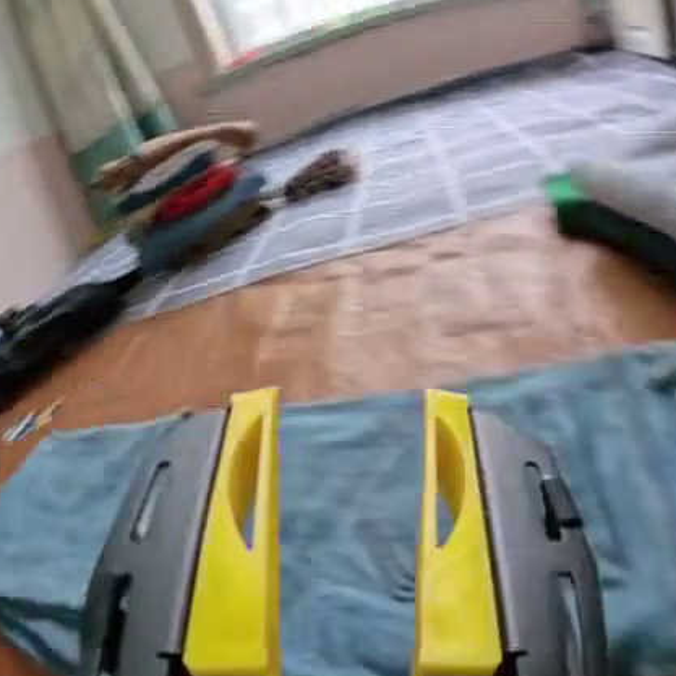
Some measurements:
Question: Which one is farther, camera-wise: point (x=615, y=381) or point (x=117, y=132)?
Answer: Point (x=117, y=132) is farther.

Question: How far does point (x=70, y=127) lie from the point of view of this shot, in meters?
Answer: That's 2.75m.

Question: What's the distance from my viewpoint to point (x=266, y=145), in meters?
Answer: That's 2.97m.

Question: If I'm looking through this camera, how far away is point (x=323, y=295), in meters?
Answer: 0.94m.

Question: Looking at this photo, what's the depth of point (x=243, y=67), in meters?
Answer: Somewhere near 2.82m.

